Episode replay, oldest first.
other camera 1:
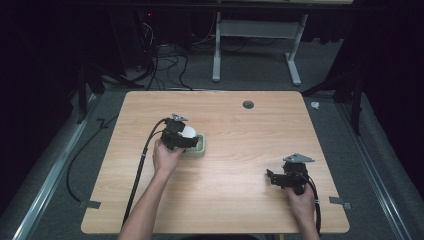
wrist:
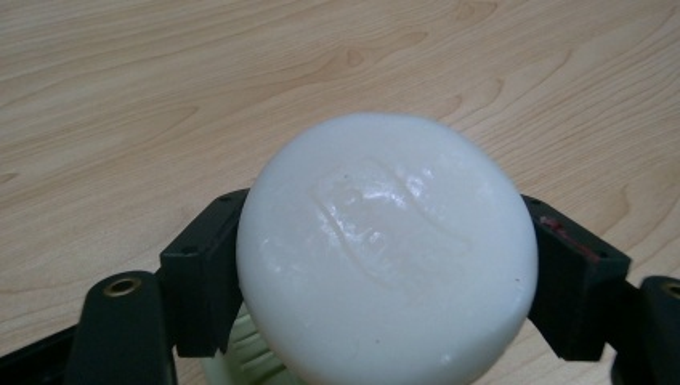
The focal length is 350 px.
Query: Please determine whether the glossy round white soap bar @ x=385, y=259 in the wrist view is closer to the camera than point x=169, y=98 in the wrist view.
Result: Yes
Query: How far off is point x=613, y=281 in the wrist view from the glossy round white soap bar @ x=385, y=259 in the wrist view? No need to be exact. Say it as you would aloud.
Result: Four centimetres
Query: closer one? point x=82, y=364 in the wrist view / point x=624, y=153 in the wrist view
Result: Point x=82, y=364 in the wrist view
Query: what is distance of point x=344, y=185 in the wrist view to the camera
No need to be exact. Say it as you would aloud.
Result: Seven centimetres
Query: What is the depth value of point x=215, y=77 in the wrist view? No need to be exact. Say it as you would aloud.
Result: Twenty-two centimetres
